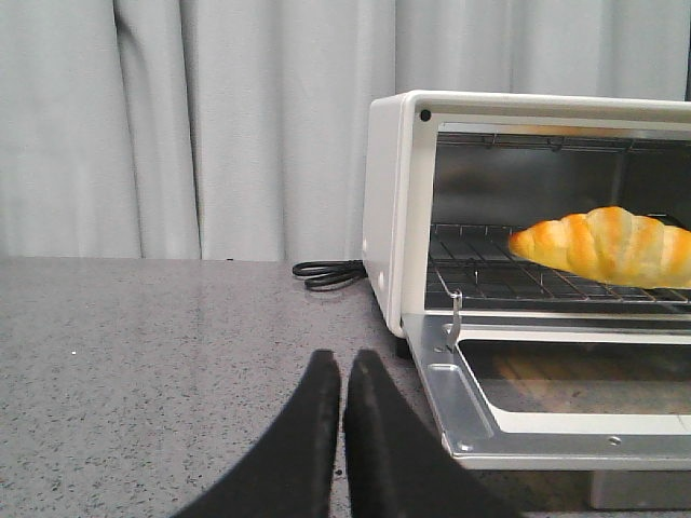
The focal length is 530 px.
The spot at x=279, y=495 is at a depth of 0.063 meters.
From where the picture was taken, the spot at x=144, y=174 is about 0.667 meters away.
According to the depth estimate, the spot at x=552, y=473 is 0.290 meters from the camera.
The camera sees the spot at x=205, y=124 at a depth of 0.646 meters.
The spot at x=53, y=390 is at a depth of 0.361 meters.
